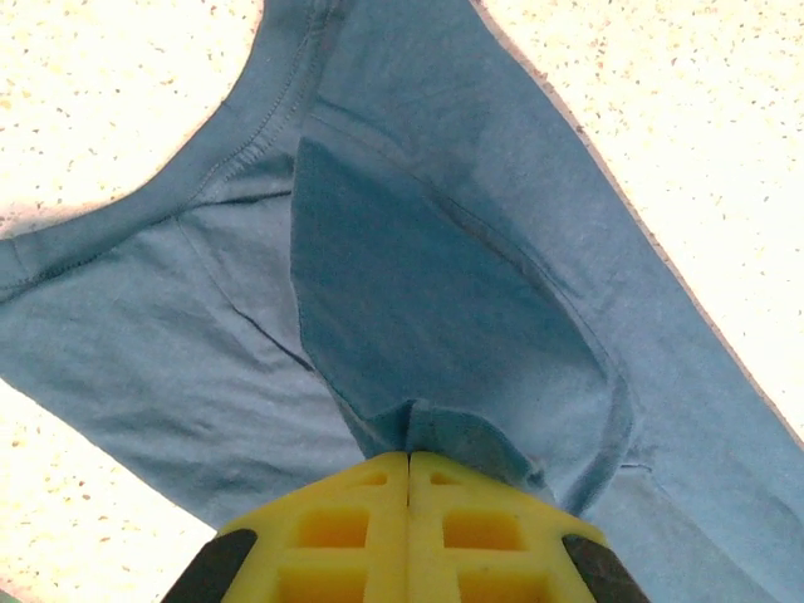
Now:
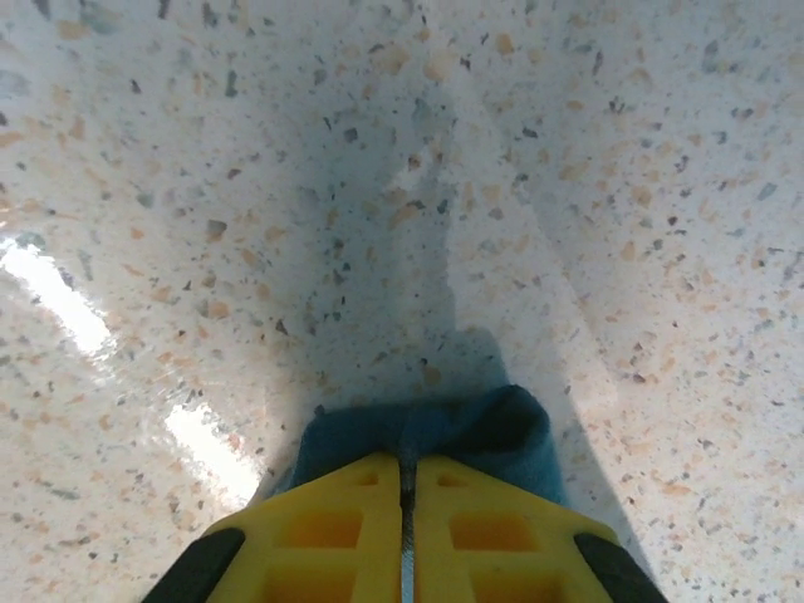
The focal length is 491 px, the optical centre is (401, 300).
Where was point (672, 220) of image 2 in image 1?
out of view
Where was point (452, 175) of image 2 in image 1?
out of view
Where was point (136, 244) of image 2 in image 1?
out of view
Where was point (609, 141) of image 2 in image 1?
out of view
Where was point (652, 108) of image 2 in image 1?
out of view
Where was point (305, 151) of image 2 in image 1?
out of view
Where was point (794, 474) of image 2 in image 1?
[543, 21]
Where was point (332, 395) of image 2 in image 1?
out of view
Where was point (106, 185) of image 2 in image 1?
out of view
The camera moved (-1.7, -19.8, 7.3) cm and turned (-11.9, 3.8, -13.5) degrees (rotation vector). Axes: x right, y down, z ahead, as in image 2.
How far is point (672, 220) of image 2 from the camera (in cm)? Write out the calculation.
Same point in image 1: out of view, so can't triangulate
Estimated depth: about 8.9 cm
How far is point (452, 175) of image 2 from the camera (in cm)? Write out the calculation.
Same point in image 1: out of view, so can't triangulate
Estimated depth: about 7.9 cm
